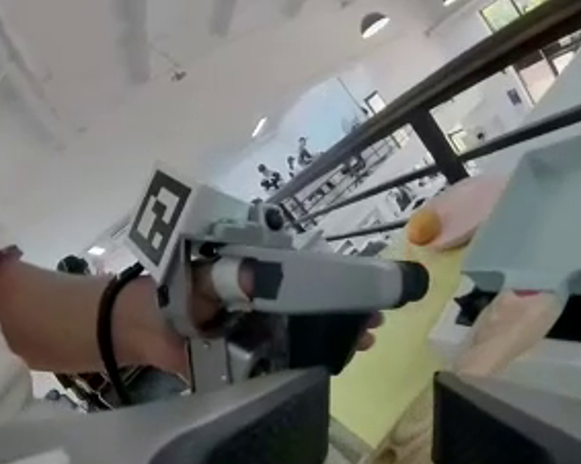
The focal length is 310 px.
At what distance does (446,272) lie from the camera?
0.490 meters

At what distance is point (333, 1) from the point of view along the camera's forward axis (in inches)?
192.86

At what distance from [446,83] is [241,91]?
4734mm

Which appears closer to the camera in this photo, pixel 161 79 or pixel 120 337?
pixel 120 337

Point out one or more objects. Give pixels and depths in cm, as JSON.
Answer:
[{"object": "handle", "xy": [512, 319], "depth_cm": 15.3}]

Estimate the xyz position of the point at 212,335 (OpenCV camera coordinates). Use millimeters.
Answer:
(-51, 65, 199)

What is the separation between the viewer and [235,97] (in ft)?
15.777

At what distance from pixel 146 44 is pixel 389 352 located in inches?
177.15

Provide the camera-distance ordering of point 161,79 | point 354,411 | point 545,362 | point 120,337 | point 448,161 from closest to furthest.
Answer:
point 545,362, point 120,337, point 354,411, point 448,161, point 161,79

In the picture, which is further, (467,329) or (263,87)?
(263,87)

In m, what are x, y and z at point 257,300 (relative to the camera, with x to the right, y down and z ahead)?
(-0.018, 0.036, 0.168)

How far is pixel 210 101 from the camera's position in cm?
468.2

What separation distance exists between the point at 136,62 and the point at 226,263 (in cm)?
464.1

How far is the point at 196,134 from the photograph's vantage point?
474.5 cm

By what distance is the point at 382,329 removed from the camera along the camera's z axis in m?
0.490

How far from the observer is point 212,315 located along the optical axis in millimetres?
206

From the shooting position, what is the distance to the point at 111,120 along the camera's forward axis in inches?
163.85

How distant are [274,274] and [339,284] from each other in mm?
35
